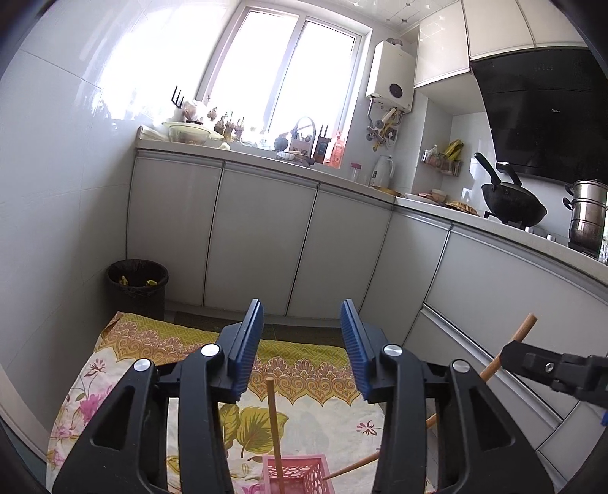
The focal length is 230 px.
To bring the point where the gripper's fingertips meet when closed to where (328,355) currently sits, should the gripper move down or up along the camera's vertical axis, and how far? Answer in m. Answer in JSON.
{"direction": "down", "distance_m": 0.239}

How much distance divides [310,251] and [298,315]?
345 millimetres

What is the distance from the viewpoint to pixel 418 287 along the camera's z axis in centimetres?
86.1

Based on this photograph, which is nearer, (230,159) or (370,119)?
(230,159)

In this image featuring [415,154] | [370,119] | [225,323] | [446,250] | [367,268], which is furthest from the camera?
[370,119]

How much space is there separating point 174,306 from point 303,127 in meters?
1.327

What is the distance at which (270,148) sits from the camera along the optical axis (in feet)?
4.706

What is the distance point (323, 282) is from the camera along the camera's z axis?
44.09 inches

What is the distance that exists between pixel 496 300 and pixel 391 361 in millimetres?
707

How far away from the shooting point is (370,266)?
1.159 meters

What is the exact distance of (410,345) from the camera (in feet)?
2.700

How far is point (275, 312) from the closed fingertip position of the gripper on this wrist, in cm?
102.0

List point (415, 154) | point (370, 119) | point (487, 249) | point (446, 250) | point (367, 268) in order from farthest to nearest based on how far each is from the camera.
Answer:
point (370, 119), point (415, 154), point (367, 268), point (446, 250), point (487, 249)

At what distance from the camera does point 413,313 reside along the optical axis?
0.857 metres

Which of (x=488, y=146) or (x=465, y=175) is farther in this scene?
(x=465, y=175)

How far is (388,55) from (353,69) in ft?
1.088

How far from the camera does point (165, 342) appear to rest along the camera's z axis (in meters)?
0.425

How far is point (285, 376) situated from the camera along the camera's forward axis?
0.454 meters

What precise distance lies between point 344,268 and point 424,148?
97.2 cm

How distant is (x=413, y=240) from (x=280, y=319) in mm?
732

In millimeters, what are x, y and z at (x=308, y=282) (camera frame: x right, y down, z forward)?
(21, 161, 1097)

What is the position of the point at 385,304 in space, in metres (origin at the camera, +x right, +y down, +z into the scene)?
(0.385, 0.266, 1.040)

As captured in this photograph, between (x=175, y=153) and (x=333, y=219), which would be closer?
(x=175, y=153)

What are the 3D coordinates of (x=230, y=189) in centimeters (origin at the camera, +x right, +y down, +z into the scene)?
(-29.0, -23.6, 88.0)

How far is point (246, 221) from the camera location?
93.5 centimetres

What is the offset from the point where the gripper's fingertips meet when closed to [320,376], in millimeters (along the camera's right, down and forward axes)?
(37, 255, 345)

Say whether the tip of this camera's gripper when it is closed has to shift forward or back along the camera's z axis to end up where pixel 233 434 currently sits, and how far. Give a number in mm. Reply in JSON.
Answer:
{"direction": "forward", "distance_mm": 151}
